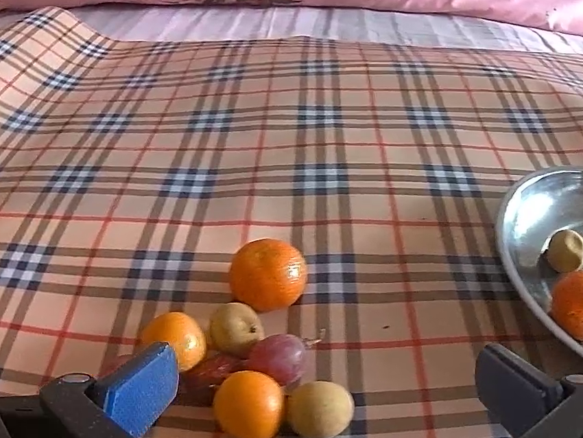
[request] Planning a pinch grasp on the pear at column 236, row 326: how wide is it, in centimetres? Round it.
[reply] roughly 3 cm
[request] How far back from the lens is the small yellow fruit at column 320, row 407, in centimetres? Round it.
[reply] roughly 21 cm
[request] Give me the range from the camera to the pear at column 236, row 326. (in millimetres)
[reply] roughly 246 mm
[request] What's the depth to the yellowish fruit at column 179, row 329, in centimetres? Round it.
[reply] roughly 24 cm
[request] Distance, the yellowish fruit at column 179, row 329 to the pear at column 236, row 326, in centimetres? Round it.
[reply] roughly 3 cm
